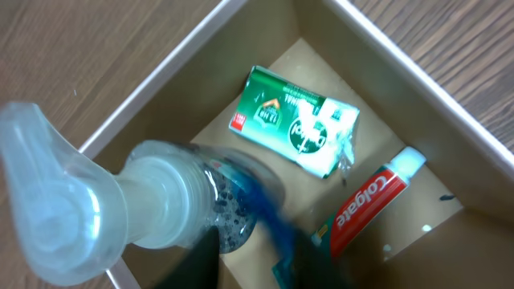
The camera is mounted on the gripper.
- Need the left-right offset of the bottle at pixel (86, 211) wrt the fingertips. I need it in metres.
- Maybe 0.048 m left.
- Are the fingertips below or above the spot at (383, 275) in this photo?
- The fingertips appear above the spot at (383, 275) in the photo.
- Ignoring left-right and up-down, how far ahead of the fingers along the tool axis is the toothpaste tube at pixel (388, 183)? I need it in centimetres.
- That'd be 7.7 cm.
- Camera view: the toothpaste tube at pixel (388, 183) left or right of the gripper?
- I'd say right.
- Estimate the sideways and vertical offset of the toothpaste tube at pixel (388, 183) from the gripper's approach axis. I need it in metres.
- You'd move 0.089 m right and 0.029 m down.
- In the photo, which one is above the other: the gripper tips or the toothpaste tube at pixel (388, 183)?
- The toothpaste tube at pixel (388, 183) appears above the gripper tips in the photo.
